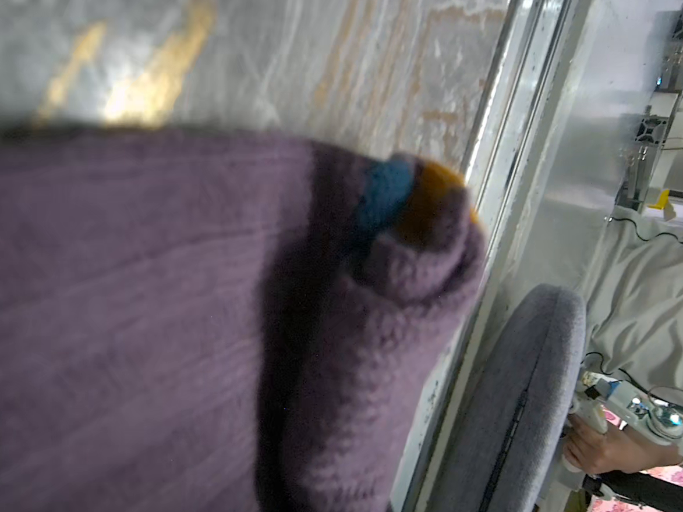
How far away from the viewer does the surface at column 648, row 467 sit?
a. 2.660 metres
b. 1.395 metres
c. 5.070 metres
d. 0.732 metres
d.
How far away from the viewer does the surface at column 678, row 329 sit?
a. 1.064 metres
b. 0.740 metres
b.
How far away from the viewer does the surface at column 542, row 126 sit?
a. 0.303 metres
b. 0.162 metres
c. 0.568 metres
b.
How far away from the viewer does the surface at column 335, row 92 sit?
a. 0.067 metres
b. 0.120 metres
a.
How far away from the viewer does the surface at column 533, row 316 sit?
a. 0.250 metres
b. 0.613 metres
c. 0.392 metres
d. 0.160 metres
d.
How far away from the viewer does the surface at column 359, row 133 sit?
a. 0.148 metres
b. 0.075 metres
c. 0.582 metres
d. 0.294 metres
b.
